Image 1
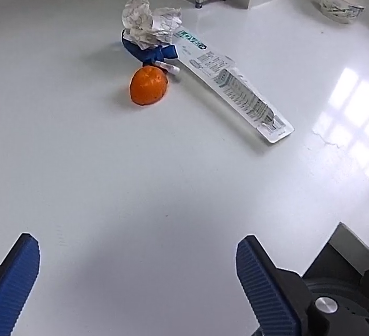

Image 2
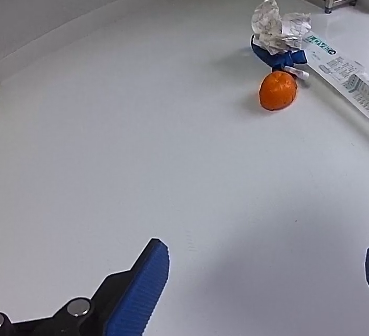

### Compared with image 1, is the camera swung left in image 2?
yes

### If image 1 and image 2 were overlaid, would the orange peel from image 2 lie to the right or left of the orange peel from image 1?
right

